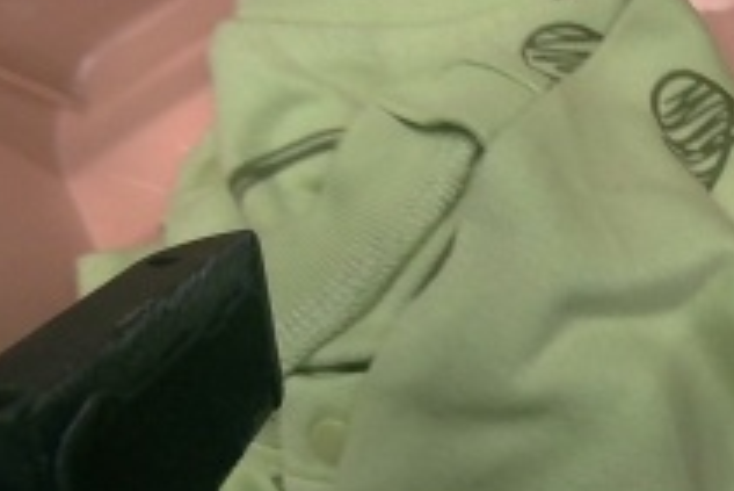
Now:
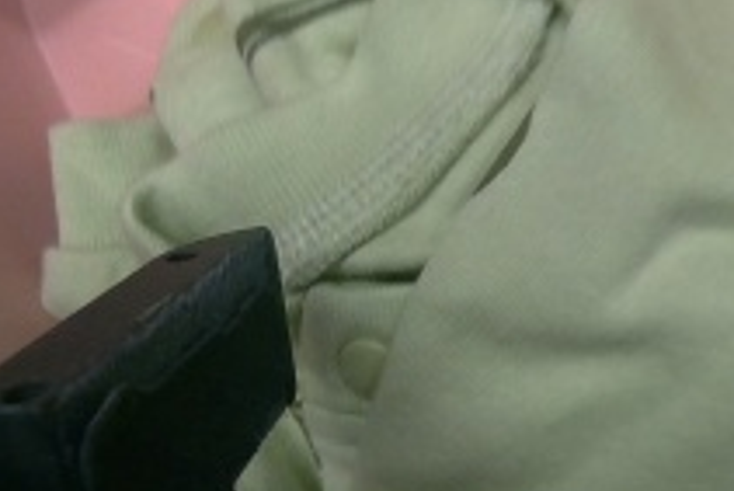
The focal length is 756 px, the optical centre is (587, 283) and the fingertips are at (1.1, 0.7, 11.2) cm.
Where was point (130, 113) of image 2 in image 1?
[145, 243]
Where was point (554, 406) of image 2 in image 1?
[479, 464]
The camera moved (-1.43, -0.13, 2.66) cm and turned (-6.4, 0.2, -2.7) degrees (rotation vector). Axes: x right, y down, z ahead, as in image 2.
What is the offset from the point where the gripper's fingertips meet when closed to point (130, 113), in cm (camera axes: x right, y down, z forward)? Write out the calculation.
In image 1: (145, 243)
Lens distortion: small, but the point shifts too little to triangulate reliably
Depth by eye ≈ 14.6 cm
Right of the camera = (x - centre x) · depth / focal length = (130 - 587) · 14.6 / 756 = -8.8 cm
Down from the camera = (y - centre y) · depth / focal length = (113 - 283) · 14.6 / 756 = -3.3 cm
Offset = (right, down, depth) - fingertips = (-8.8, -3.3, 14.6) - (1.1, 0.7, 11.2) = (-9.9, -4.0, 3.4) cm
If I closed now, would that point be between the fingertips? no
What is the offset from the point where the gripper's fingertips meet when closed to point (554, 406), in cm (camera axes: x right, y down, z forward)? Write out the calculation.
In image 1: (479, 464)
Lens distortion: small
Corrected for the turn = (479, 464) rotated by (6.4, -0.2, 2.7) degrees = (472, 372)
Parallax in x = 472 - 554 = -82 px
Pixels from centre = 472 - 587 = -115 px
Depth = (focal length · move right - pixels from centre · move ahead) / parallax = (756 · (-1.43) - (-115) · 2.66) / (-82) = (-1081.08 - (-305.9)) / (-82) = -775.18 / (-82) = 9.5 cm
Right of the camera = (x - centre x) · depth / focal length = (554 - 587) · 9.5 / 756 = -0.4 cm
Down from the camera = (y - centre y) · depth / focal length = (406 - 283) · 9.5 / 756 = 1.5 cm
Offset = (right, down, depth) - fingertips = (-0.4, 1.5, 9.5) - (1.1, 0.7, 11.2) = (-1.5, 0.8, -1.7) cm
If I closed now, would that point be between the fingertips? yes
